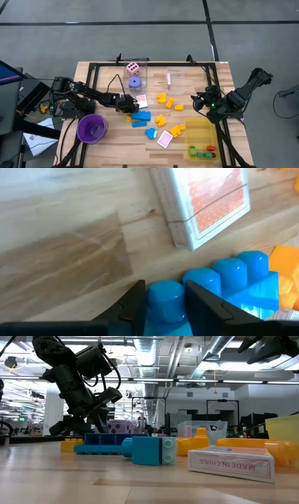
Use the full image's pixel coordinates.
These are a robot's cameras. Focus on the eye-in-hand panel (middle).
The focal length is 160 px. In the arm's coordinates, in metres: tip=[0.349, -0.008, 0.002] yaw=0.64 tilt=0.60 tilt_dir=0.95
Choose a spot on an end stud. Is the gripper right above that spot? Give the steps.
End stud: at (166, 303)
Going straight down, the gripper lands at: (166, 288)
Offset right in the image ≈ -0.012 m
Offset up in the image ≈ -0.002 m
Image right, in the arm's axes = (cos(yaw), sin(yaw)) = (cos(0.64), sin(0.64)) = (0.802, 0.597)
Image up, in the arm's axes = (-sin(yaw), cos(yaw)) = (-0.597, 0.802)
Move = offset right × image right + offset up × image up = -0.012 × (0.802, 0.597) + (-0.002) × (-0.597, 0.802) = (-0.008, -0.009) m
Target = tip + move = (0.349, -0.008) + (-0.008, -0.009) = (0.341, -0.017) m
Distance to move = √((-0.008)² + (-0.009)²) = 0.012 m
Lined up (within 0.02 m)? 0.012 < 0.02, so yes
